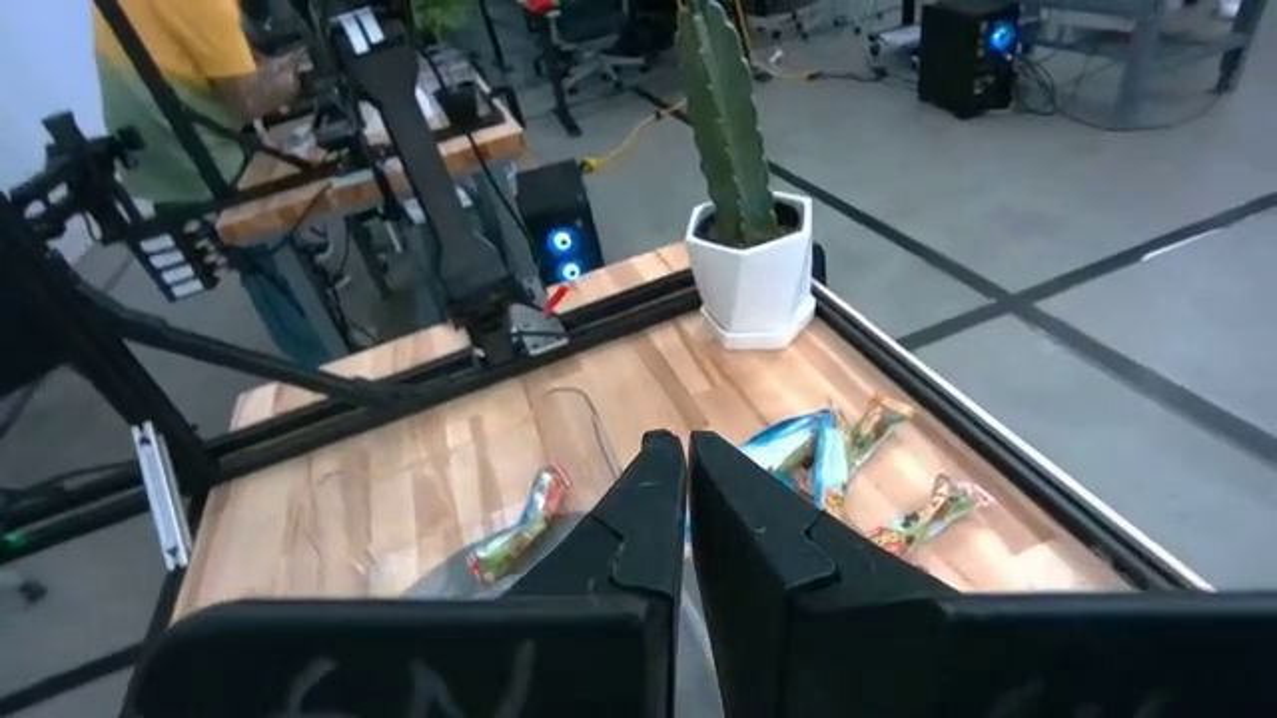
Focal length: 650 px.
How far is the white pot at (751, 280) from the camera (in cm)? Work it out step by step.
Actual size ≈ 12.6 cm
Edge pixels: (693, 272), (811, 269)
Size in pixels = sqrt((811 - 693)^2 + (272 - 269)^2) = 118 px
Depth = focal length * actual size / size in pixels = 650 * 12.6 / 118 = 69.4 cm
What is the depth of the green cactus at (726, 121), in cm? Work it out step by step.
Actual size ≈ 6.3 cm
Edge pixels: (692, 128), (757, 116)
Size in pixels = sqrt((757 - 692)^2 + (128 - 116)^2) = 66 px
Depth = focal length * actual size / size in pixels = 650 * 6.3 / 66 = 62.0 cm
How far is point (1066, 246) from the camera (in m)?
2.215
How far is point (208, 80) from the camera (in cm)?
163.3
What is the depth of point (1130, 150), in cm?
265.0
